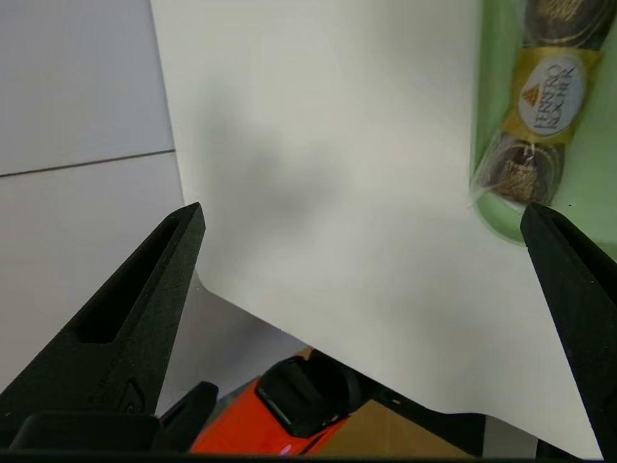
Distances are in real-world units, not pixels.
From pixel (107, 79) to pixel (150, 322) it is 19.9in.
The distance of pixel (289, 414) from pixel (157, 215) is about 12.4in.
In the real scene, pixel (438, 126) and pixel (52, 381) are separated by 10.4in, point to point.
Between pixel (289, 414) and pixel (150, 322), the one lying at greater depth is pixel (289, 414).
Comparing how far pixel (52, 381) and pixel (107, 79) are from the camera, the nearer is pixel (52, 381).
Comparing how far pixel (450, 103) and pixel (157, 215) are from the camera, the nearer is pixel (450, 103).
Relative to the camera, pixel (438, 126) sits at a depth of 10.9in.
